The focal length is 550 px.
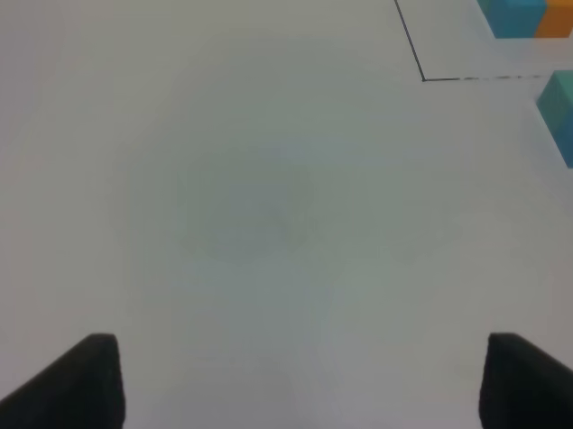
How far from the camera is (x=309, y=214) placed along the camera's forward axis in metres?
0.416

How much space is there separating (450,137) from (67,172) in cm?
31.4

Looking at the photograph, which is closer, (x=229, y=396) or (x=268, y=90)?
(x=229, y=396)

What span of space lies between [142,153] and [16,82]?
0.148 meters

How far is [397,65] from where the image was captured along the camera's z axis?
0.517 meters

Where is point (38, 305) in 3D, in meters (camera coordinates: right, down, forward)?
(-0.164, 0.061, 0.367)

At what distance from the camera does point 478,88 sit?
50.1 centimetres

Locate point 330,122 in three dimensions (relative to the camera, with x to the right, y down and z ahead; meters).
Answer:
(0.038, -0.080, 0.473)

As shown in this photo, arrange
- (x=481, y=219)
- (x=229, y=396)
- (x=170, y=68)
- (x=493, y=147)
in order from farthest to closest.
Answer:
1. (x=170, y=68)
2. (x=493, y=147)
3. (x=481, y=219)
4. (x=229, y=396)

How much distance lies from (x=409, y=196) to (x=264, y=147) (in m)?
0.124

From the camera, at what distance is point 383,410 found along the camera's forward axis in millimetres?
334

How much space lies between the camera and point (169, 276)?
38.3 cm

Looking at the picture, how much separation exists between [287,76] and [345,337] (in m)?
0.257

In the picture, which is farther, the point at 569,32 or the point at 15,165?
the point at 569,32

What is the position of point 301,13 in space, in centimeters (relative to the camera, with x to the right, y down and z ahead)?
(1.6, -20.4, 56.0)

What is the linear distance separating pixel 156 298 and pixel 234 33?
29.0 cm

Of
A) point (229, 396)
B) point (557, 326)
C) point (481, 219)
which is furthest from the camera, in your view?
point (481, 219)

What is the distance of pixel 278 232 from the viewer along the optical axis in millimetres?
407

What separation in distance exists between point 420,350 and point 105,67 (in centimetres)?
37.0

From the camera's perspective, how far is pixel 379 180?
0.437 metres

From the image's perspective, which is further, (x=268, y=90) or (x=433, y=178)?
(x=268, y=90)

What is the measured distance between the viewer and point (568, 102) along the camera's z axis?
451mm

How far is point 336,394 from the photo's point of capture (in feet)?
1.111
